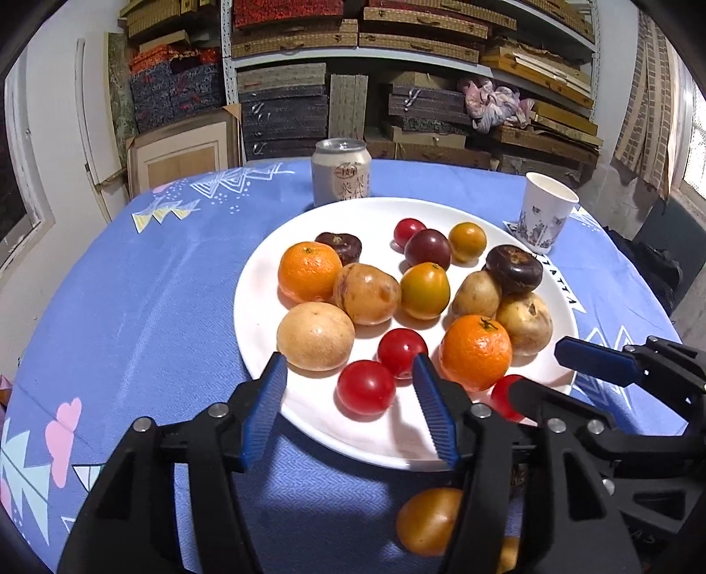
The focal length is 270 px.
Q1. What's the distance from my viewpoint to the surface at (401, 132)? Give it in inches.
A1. 41.2in.

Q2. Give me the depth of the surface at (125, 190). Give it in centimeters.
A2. 100.1cm.

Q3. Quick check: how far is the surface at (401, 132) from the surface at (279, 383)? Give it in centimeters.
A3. 122.8cm.

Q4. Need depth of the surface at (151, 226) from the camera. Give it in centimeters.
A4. 31.1cm.

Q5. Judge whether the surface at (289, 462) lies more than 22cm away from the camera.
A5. No.

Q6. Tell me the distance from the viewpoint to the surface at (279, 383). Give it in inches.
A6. 4.2in.

